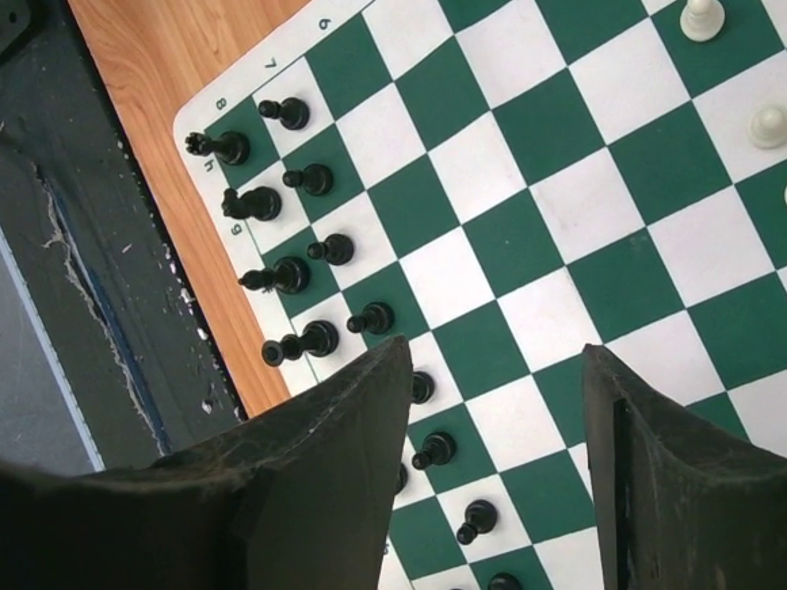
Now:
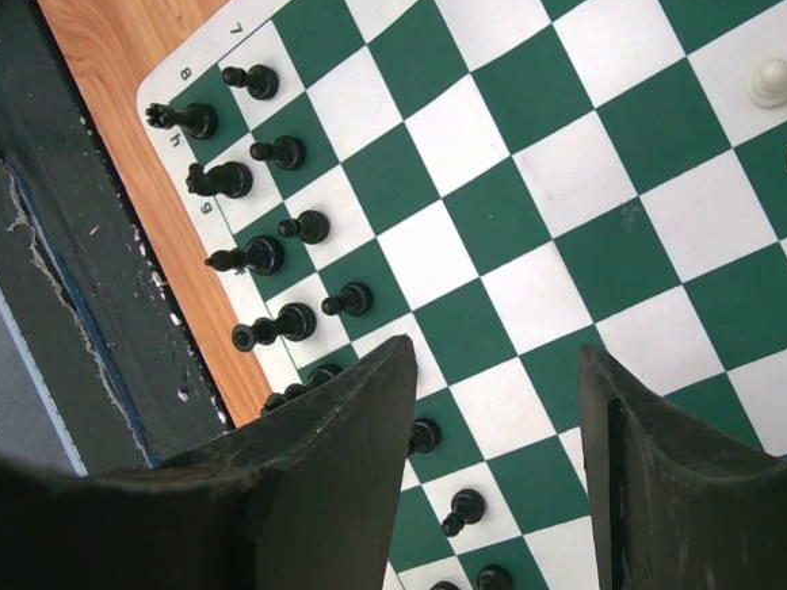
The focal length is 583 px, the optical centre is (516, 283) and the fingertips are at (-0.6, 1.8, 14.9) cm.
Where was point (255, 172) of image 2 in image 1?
[284, 197]
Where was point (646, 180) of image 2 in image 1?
[653, 212]
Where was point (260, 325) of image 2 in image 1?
[288, 341]
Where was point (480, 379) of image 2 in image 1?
[495, 395]
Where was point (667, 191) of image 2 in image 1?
[672, 223]
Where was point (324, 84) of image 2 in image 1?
[352, 117]
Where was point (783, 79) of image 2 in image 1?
[780, 123]
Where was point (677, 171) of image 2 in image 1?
[682, 204]
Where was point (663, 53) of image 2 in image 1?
[669, 96]
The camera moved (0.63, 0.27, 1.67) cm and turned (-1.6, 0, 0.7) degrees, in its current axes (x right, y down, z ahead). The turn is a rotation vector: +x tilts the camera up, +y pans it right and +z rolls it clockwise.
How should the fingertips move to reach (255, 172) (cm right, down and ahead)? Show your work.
Match in image 1: (284, 197)
Lens distortion: small
Corrected for the turn = (284, 197) rotated by (1.6, 0, -0.7) degrees = (282, 183)
Disparity in x = 282 - 255 = 27 px
Pixels from centre = 282 - 516 = -234 px
Depth = (focal length * move right - pixels from centre * move ahead) / disparity = (583 * 0.63 - (-234) * 1.67) / 27 = (367.29 - (-390.78)) / 27 = 758.07 / 27 = 28.1 cm
Right of the camera = (x - centre x) * depth / focal length = (255 - 516) * 28.1 / 583 = -12.6 cm
Down from the camera = (y - centre y) * depth / focal length = (172 - 283) * 28.1 / 583 = -5.4 cm
Offset = (right, down, depth) - fingertips = (-12.6, -5.4, 28.1) - (-0.6, 1.8, 14.9) = (-12.0, -7.2, 13.2) cm
Would closing now pinch that exact spot? no
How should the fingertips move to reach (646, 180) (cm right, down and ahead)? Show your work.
Match in image 1: (653, 212)
Lens distortion: small
Corrected for the turn = (653, 212) rotated by (1.6, 0, -0.7) degrees = (653, 194)
Disparity in y = 194 - 180 = 14 px
Pixels from centre = 194 - 283 = -89 px
Depth = (focal length * move down - pixels from centre * move ahead) / disparity = (583 * 0.27 - (-89) * 1.67) / 14 = (157.41 - (-148.63)) / 14 = 306.04 / 14 = 21.9 cm
Right of the camera = (x - centre x) * depth / focal length = (646 - 516) * 21.9 / 583 = 4.9 cm
Down from the camera = (y - centre y) * depth / focal length = (180 - 283) * 21.9 / 583 = -3.9 cm
Offset = (right, down, depth) - fingertips = (4.9, -3.9, 21.9) - (-0.6, 1.8, 14.9) = (5.5, -5.7, 7.0) cm
Would closing now pinch that exact spot? no
